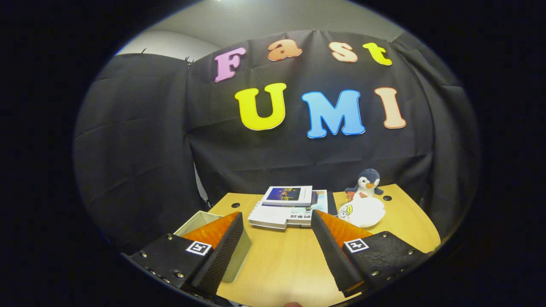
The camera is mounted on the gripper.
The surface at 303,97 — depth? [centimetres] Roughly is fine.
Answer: Its depth is about 72 centimetres.
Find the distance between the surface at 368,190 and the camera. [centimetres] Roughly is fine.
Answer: 50 centimetres or so.
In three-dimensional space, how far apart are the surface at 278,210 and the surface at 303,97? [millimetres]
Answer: Best guess: 695 millimetres.
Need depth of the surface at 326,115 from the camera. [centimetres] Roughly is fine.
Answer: Around 72 centimetres.
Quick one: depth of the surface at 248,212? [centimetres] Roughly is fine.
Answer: About 68 centimetres from the camera.
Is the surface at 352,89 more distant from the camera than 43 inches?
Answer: no
